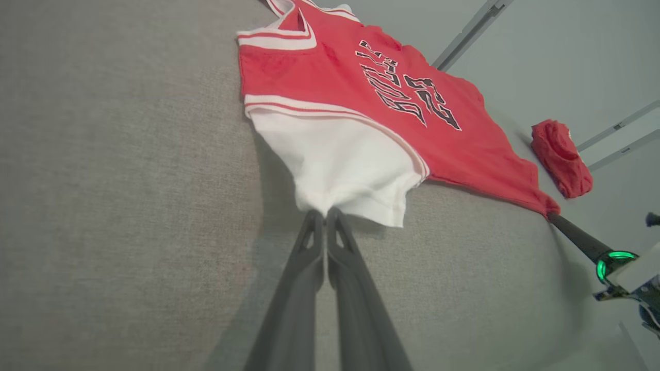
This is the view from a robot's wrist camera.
Of the spot at (601, 335) and the spot at (415, 328), which one is farther from the camera? Answer: The spot at (601, 335)
For the spot at (54, 211) and the spot at (242, 172), whose distance to the camera is larger? Answer: The spot at (242, 172)
Would you say the spot at (509, 34) is behind the spot at (96, 249), depth-wise, from the camera's view? Answer: Yes
depth of the spot at (95, 140) Answer: About 12.3 centimeters
So how far is the spot at (96, 249) from the spot at (509, 34)? Answer: About 100.3 centimeters
